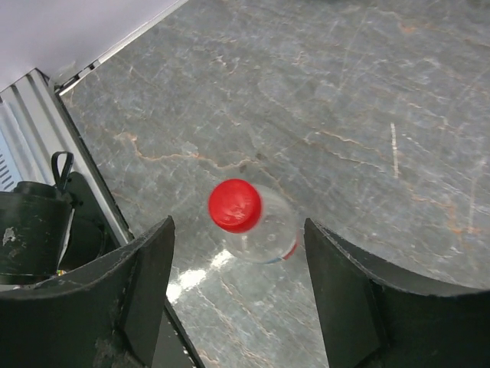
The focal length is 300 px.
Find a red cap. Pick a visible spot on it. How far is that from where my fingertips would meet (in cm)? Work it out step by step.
Where the fingertips would meet: at (239, 226), depth: about 14.9 cm
Red cap: at (235, 202), depth: about 17.6 cm
Ahead = object depth - fingertip depth = 17.6 - 14.9 = 2.7 cm
Right of the fingertips: about -0.3 cm
Down from the fingertips: about -1.0 cm
Straight-line distance = sqrt(ahead^2 + right^2 + down^2) = sqrt(2.7^2 + (-0.3)^2 + (-1.0)^2) = 2.9 cm
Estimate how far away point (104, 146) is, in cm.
41.5
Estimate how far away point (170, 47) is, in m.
0.442
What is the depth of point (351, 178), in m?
0.341
